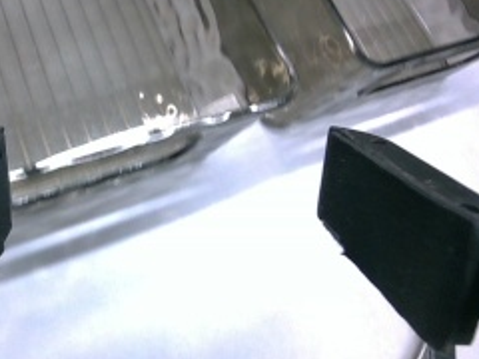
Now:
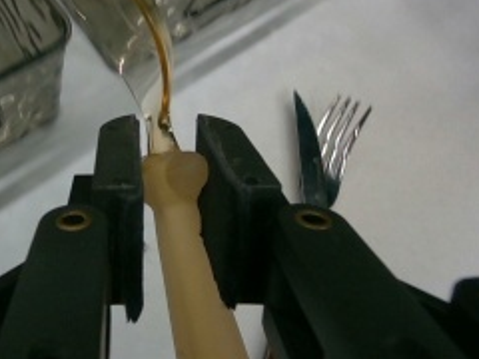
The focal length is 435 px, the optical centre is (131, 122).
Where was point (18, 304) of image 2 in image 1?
on the gripper
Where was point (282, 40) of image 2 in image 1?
[423, 137]
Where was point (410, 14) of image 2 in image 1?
out of view
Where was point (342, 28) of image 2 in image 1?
out of view
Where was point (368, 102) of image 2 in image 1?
out of view
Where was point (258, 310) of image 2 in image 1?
out of view
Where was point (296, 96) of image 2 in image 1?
hidden
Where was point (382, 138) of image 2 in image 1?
out of view
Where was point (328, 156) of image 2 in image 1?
hidden
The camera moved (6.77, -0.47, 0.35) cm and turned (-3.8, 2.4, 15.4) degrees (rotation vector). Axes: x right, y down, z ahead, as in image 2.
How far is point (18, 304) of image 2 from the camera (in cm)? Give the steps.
In image 1: it moves with the camera, so can't triangulate
Estimated depth ≈ 5.4 cm
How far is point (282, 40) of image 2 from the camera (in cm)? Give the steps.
In image 1: (423, 137)
Lens distortion: small
With the camera's turn undone = (423, 137) rotated by (3.8, -2.4, -15.4) degrees = (389, 34)
Parallax in x = 389 − 282 = 107 px
Pixels from centre = 389 − 131 = 258 px
Depth = (focal length × move right − pixels from centre × move ahead) ÷ parallax = (435 × 6.77 − 258 × 0.35) ÷ 107 = (2944.95 − 90.3) ÷ 107 = 2854.65 ÷ 107 = 26.7 cm
